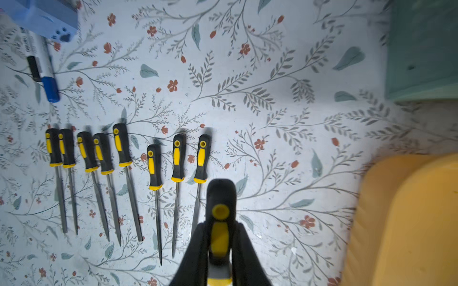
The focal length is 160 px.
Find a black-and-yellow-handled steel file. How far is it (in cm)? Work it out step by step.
Location: (101, 137)
Endpoints: (100, 133), (116, 235)
Size in pixels = √((116 - 100)² + (235 - 133)²) = 103 px
Physical size ≈ 15.9 cm
Depth = focal length × physical size / size in pixels = 160 × 15.9 / 103 = 24.7 cm
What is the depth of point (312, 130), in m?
0.19
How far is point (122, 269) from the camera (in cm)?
26.8
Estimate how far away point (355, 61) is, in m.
0.18
